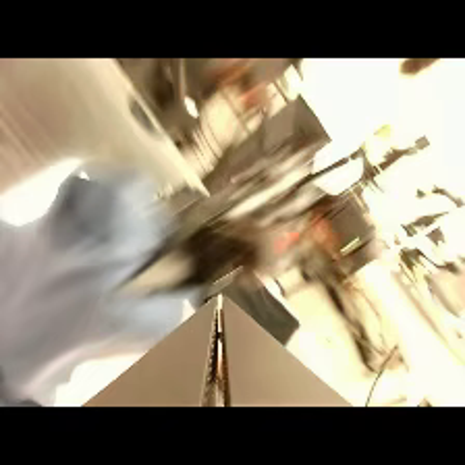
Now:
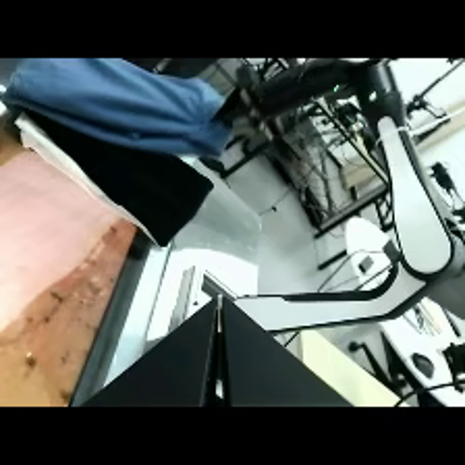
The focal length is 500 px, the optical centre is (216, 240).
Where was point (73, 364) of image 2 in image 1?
out of view
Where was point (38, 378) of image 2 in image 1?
out of view
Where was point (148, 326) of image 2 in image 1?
out of view
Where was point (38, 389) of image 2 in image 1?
out of view
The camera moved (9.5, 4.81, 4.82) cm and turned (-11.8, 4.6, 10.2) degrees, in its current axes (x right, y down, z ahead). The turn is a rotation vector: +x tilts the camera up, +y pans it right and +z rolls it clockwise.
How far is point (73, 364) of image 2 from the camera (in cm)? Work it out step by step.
Match in image 1: out of view, so can't triangulate
Depth: about 61.8 cm
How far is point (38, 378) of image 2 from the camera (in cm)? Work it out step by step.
Match in image 1: out of view, so can't triangulate
Depth: about 57.1 cm
